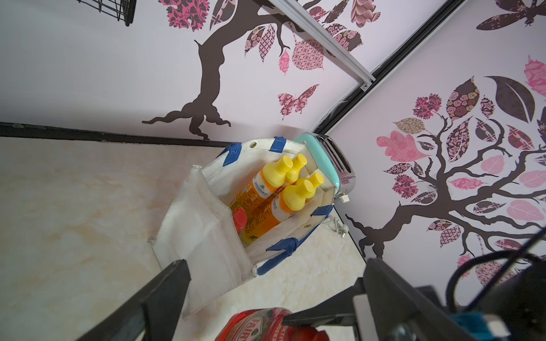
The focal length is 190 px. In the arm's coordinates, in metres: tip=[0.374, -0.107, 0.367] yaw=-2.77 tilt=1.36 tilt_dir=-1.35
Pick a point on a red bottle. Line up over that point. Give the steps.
Red bottle: pixel (254, 324)
Spot straight below the gripper: below the picture
Gap right in the picture ≈ 0.075 m
Gap up in the picture ≈ 0.009 m
Picture right, in the arm's axes = (cos(yaw), sin(yaw)) = (cos(-2.77), sin(-2.77)) = (-0.932, -0.363)
Picture up, in the arm's axes = (-sin(yaw), cos(yaw)) = (0.363, -0.932)
Move = gap right × picture right + gap up × picture up = 0.075 × (-0.932, -0.363) + 0.009 × (0.363, -0.932) = (-0.067, -0.036) m
New position = tip + move = (0.374, -0.107) + (-0.067, -0.036) = (0.307, -0.143) m
Distance to move = √((-0.067)² + (-0.036)²) = 0.076 m
Lined up before moving (within 0.02 m)? 0.076 ≥ 0.02, so no
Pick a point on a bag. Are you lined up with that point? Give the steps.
Bag: pixel (198, 237)
Spot straight below the gripper: below the picture
Gap right in the picture ≈ -0.002 m
Gap up in the picture ≈ 0.105 m
Picture right, in the arm's axes = (cos(yaw), sin(yaw)) = (cos(-2.77), sin(-2.77)) = (-0.932, -0.363)
Picture up, in the arm's axes = (-sin(yaw), cos(yaw)) = (0.363, -0.932)
Move = gap right × picture right + gap up × picture up = -0.002 × (-0.932, -0.363) + 0.105 × (0.363, -0.932) = (0.040, -0.097) m
New position = tip + move = (0.374, -0.107) + (0.040, -0.097) = (0.414, -0.204) m
Distance to move = √(0.040² + (-0.097)²) = 0.105 m
Lined up (within 0.02 m)? 0.105 ≥ 0.02, so no
